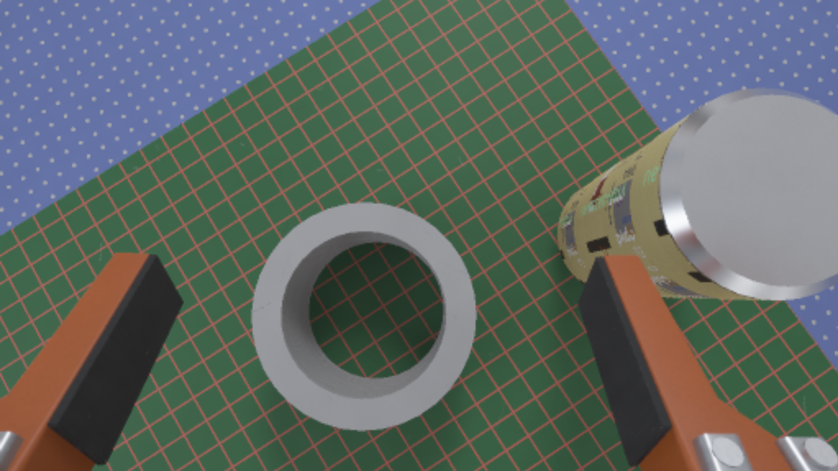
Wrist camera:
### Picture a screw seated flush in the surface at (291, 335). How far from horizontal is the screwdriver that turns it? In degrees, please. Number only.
1

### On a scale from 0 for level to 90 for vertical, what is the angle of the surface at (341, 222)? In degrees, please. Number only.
0

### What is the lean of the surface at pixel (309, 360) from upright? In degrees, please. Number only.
0

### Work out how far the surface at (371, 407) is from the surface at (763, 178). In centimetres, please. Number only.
16.9

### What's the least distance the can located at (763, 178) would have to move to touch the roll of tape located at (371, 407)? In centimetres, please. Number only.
5.6

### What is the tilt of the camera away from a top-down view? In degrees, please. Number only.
7

